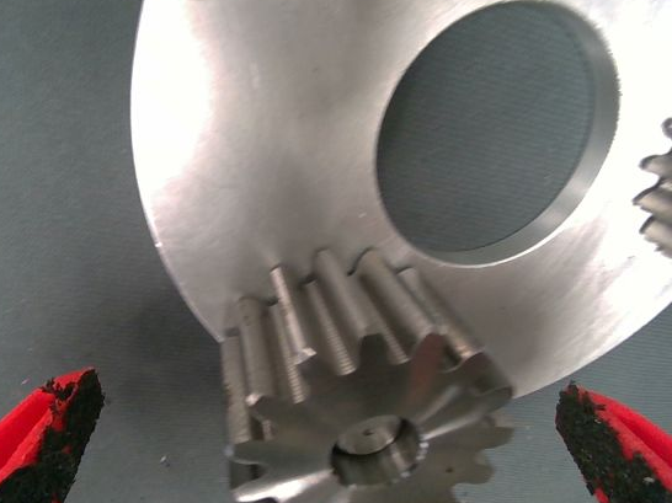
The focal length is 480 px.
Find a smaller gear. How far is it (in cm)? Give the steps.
Location: (364, 394)
Edges: (229, 406), (508, 387)
Size in pixels = sqrt((508 - 229)^2 + (406 - 387)^2) = 280 px
Real size ≈ 4.8 cm
Distance = focal length * real size / size in pixels = 480 * 4.8 / 280 = 8.2 cm
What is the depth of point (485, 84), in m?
0.091
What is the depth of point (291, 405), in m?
0.076
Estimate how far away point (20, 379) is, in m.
0.105
